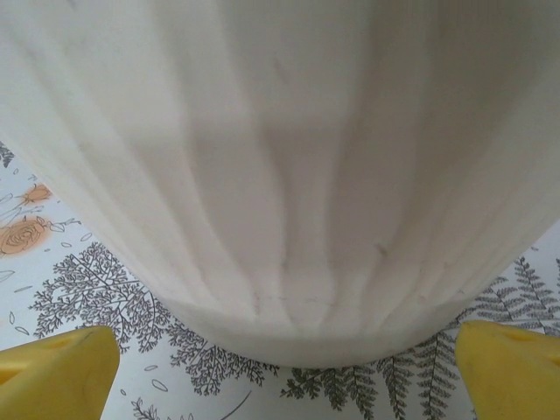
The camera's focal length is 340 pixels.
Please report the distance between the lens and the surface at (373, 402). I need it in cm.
About 14.3 centimeters.
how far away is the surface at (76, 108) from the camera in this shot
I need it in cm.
About 5.8 centimeters.
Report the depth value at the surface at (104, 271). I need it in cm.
About 19.4 centimeters.
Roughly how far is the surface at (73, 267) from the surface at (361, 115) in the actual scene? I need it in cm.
About 20.5 centimeters.
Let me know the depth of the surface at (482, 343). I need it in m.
About 0.083 meters.
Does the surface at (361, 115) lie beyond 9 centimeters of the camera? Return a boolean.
False
